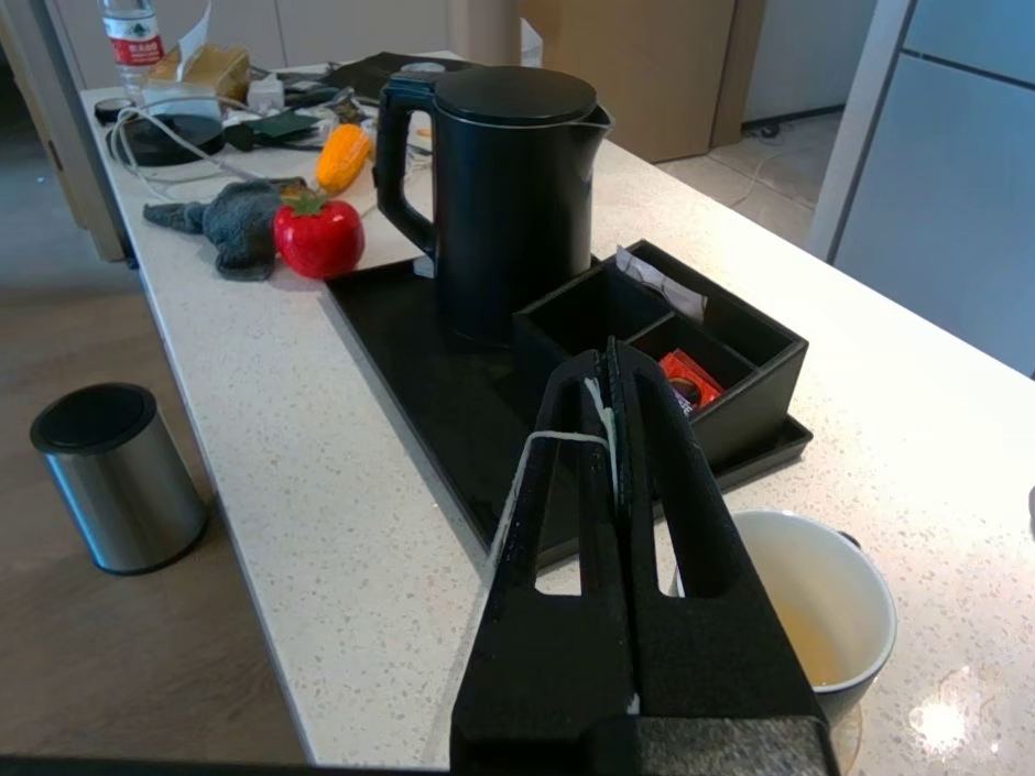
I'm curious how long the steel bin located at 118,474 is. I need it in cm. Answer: It measures roughly 39 cm.
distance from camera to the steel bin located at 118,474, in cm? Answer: Somewhere near 132 cm.
